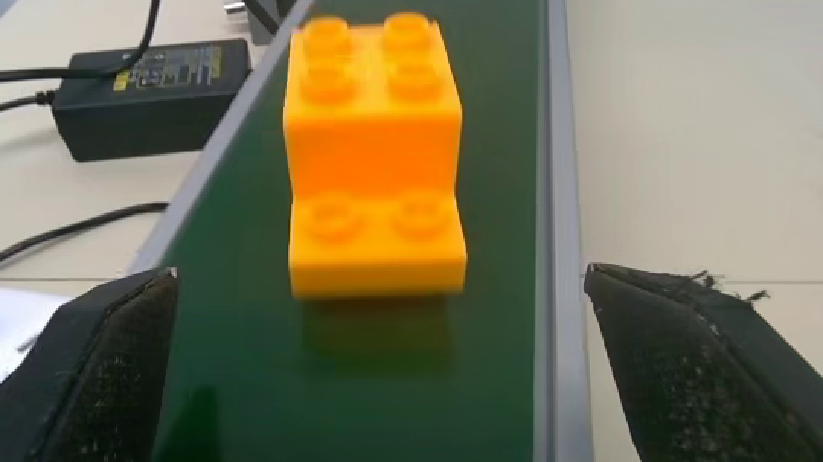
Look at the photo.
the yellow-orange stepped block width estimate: 3.4 cm.
